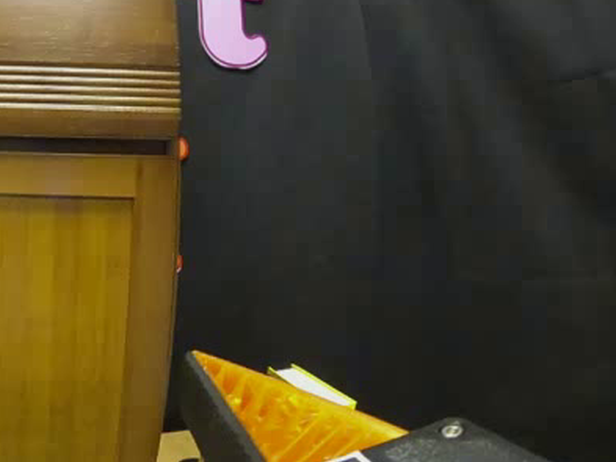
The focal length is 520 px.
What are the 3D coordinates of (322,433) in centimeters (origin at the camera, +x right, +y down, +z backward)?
(0.9, 5.4, -11.5)

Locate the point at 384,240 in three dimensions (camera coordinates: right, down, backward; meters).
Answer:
(0.190, 0.031, -1.228)

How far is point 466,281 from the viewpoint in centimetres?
107.2

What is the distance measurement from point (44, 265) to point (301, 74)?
0.897 metres

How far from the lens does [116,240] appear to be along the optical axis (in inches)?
14.07

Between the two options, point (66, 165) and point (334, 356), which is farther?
point (334, 356)

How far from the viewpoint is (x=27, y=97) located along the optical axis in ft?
0.953

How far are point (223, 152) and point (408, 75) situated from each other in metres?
0.512

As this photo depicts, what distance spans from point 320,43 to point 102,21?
2.927 feet

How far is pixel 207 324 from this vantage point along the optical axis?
1.039 metres

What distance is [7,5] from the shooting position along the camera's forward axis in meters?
0.277

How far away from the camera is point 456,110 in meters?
1.078

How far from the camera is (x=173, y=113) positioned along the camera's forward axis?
348 mm

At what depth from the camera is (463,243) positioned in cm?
107.9

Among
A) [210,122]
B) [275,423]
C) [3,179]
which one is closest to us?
[275,423]

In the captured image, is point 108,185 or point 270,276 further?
point 270,276

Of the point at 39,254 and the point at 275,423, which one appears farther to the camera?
the point at 39,254

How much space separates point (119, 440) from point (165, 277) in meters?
0.174

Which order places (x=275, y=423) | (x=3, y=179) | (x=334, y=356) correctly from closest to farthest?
(x=275, y=423) → (x=3, y=179) → (x=334, y=356)

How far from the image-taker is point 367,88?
1.204m

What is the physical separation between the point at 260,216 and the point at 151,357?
27.42 inches

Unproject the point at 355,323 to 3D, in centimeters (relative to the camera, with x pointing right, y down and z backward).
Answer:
(13.0, 24.9, -121.9)

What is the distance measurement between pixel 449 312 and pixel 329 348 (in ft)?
0.967
